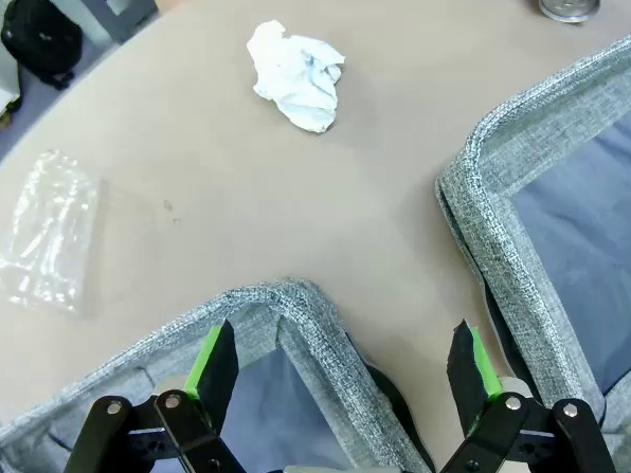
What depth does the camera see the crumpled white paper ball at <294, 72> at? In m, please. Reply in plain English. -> The camera is separated from the crumpled white paper ball at <294, 72> by 0.218 m.
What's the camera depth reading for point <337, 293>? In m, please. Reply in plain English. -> Seen from the camera, point <337, 293> lies at a depth of 0.237 m.
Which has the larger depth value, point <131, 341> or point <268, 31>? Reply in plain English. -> For point <131, 341> versus point <268, 31>, the deeper object is point <131, 341>.
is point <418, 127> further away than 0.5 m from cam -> no
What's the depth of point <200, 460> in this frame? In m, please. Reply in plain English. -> In camera coordinates, point <200, 460> has a depth of 0.075 m.
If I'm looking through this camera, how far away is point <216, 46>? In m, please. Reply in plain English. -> The distance from the camera to point <216, 46> comes out to 0.273 m.
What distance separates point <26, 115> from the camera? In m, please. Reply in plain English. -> Looking through the camera, point <26, 115> is about 1.420 m away.
